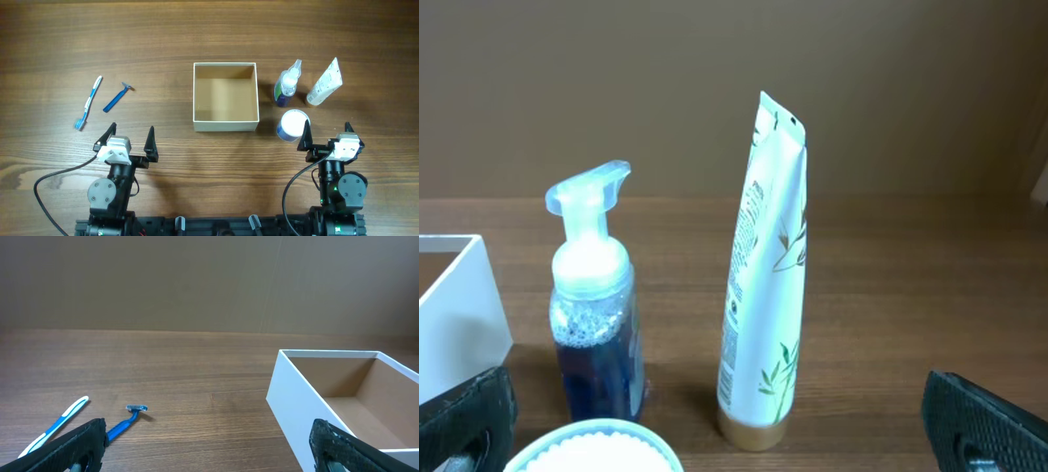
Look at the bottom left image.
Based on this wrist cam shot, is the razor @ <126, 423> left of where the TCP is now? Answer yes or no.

Yes.

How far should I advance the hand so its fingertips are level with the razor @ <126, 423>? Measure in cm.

16.3

